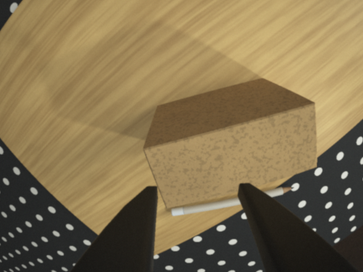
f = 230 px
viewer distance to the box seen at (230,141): 12 cm
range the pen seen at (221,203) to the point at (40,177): 21 cm
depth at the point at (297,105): 11 cm
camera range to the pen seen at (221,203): 23 cm
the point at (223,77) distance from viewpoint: 19 cm
